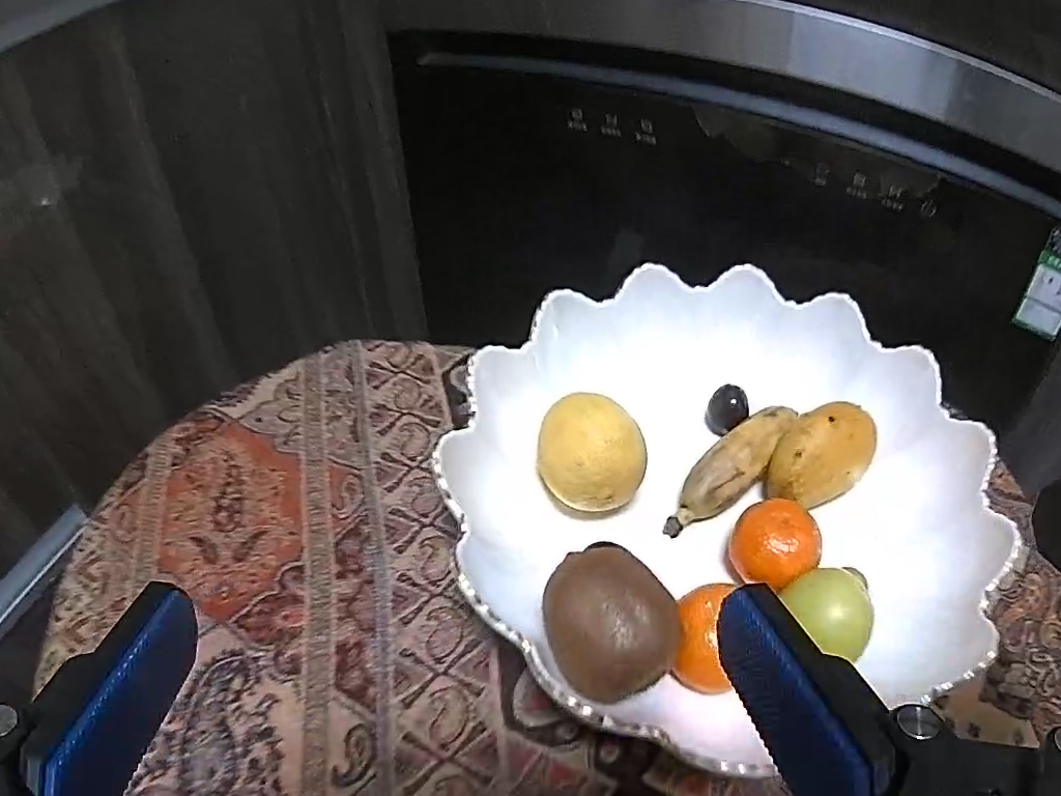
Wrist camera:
After turning the picture upside down, would the yellow round fruit at column 594, row 453 end up nearer the bottom edge than the brown kiwi?
yes

If the picture loses rows of pixels from its bottom, does the yellow round fruit at column 594, row 453 outlast the brown kiwi?
yes

To blur out the part of the white scalloped bowl at column 921, row 528 for privacy, which half of the image should I blur, left or right?
right

If the white scalloped bowl at column 921, row 528 were pushed to the right in the image, would it end up nearer the photo's centre?
no

